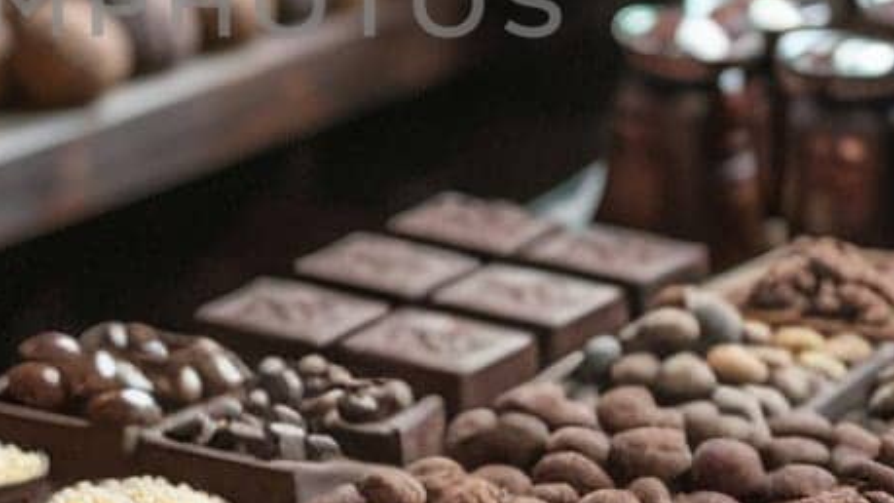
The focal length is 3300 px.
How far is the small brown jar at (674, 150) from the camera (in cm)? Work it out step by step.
Opposite edges: (732, 5), (714, 262)
Actual size ≈ 21.1 cm
Size in the image = sqrt((732 - 714)^2 + (262 - 5)^2) = 258 px
Distance from the camera = focal length * actual size / size in the image = 3300 * 21.1 / 258 = 269.9 cm
